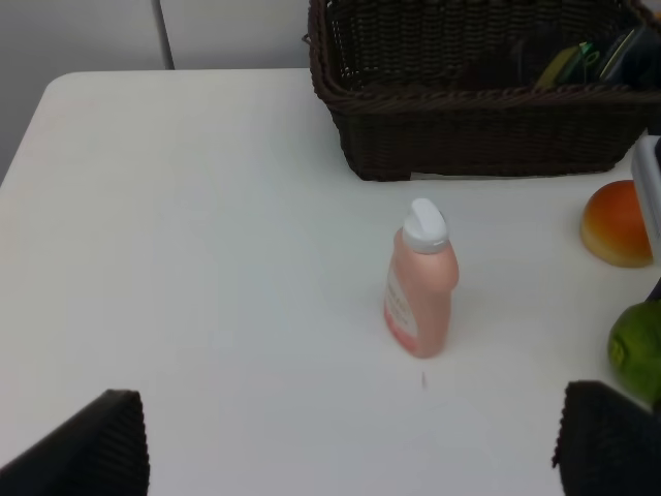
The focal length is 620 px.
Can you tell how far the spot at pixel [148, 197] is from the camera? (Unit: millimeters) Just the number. 536
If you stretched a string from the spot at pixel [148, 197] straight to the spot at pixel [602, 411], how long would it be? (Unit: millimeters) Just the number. 483
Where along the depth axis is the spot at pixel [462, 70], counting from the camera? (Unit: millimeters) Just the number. 651
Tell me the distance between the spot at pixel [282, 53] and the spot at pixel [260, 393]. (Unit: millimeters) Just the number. 414
